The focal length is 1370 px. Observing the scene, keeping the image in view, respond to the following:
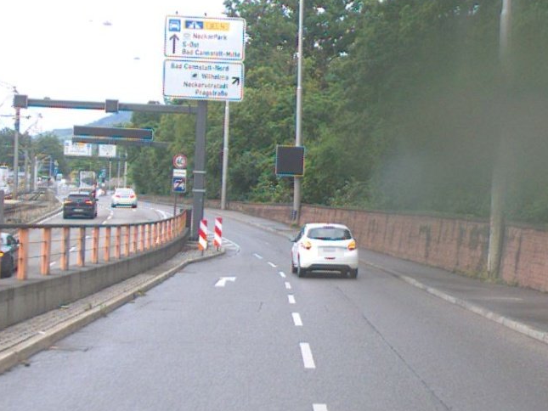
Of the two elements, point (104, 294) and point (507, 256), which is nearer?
point (104, 294)

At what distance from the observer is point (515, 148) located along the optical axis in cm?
4284

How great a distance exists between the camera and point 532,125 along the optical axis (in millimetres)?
43768

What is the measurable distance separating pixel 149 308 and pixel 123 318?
2.40 m

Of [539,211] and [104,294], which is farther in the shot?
[539,211]

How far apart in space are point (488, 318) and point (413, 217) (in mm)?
25929

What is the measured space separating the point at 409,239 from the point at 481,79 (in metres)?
6.99

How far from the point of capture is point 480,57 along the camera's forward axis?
4445 cm

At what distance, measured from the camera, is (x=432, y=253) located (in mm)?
44855

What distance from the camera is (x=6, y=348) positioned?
14981 millimetres

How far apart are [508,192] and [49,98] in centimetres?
2364

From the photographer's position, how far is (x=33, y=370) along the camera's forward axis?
14.1 m

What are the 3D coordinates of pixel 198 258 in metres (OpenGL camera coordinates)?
(-2.63, -1.77, -48.51)

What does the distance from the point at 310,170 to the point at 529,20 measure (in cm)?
3655

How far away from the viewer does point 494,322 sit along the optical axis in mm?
21805

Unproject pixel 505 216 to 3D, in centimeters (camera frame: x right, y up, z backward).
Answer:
(661, -29, -3877)

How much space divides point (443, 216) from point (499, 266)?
8083mm

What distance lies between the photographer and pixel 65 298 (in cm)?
2187

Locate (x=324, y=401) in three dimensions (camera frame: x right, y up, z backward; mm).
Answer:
(444, -1636, -11992)

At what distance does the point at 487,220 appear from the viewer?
37.7 meters
